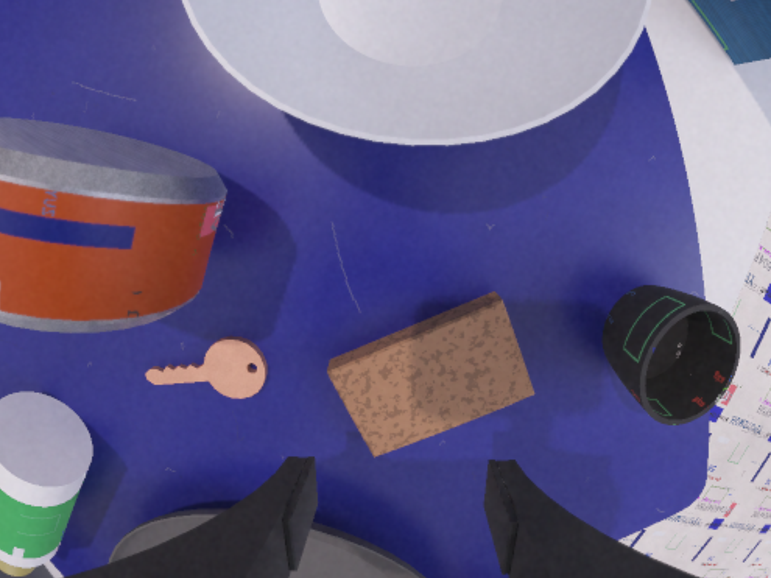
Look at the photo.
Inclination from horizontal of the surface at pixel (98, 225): 47 degrees
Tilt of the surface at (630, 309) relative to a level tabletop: 83 degrees
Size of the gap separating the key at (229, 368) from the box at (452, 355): 0.9 in
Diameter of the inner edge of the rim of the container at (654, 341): 1.5 in
